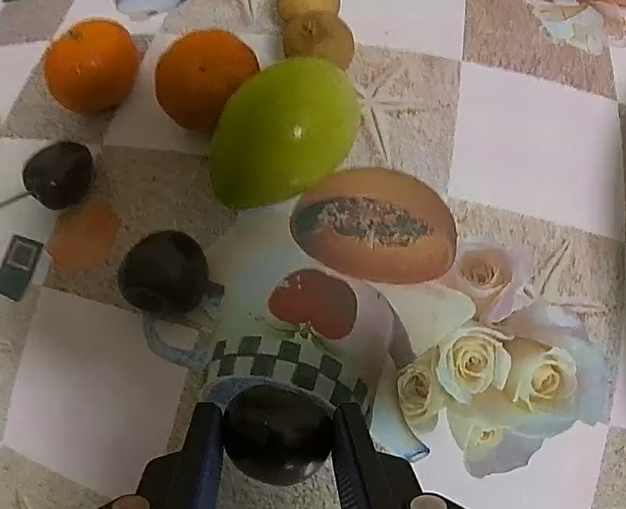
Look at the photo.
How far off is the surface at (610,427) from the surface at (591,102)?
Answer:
About 4.7 inches.
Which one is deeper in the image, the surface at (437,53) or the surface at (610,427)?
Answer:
The surface at (437,53).
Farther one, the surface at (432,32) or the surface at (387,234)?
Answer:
The surface at (432,32).
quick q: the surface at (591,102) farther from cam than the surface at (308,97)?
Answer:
Yes.
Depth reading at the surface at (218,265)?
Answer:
About 6.1 inches.
